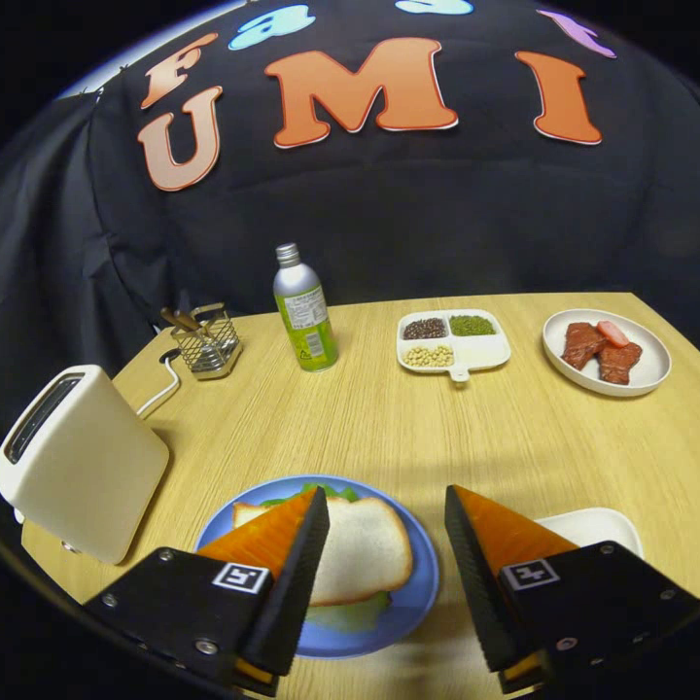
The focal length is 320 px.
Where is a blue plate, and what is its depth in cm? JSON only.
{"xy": [415, 594], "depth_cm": 17.0}
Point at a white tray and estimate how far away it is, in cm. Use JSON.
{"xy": [594, 525], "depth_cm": 19.6}
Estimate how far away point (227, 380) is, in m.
0.455
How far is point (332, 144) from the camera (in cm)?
47.0
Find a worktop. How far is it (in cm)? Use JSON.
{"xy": [379, 427], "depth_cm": 34.8}
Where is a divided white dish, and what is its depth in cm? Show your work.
Location: (454, 343)
Opposite edges: (397, 348), (509, 344)
Span in the image = sqrt((509 - 397)^2 + (348 - 344)^2) = 112 px
Real span: about 16.3 cm
Distance from the camera = focal length * real span / span in the image = 320 * 16.3 / 112 = 46.6 cm
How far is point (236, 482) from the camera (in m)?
0.291
